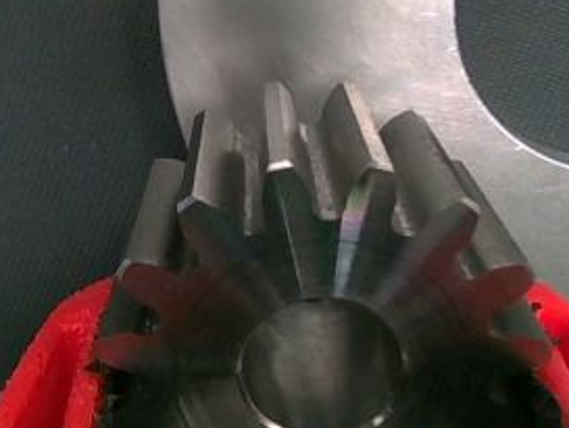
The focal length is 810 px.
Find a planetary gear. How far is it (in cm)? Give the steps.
Position in the image: (326, 322)
Edges: (139, 221), (508, 424)
Span in pixels = sqrt((508 - 139)**2 + (424 - 221)**2) = 421 px
Physical span ~ 4.0 cm
Depth = focal length * physical span / span in pixels = 810 * 4.0 / 421 = 7.7 cm
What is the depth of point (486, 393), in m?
0.076
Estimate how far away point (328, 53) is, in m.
0.117
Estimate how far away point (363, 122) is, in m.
0.085
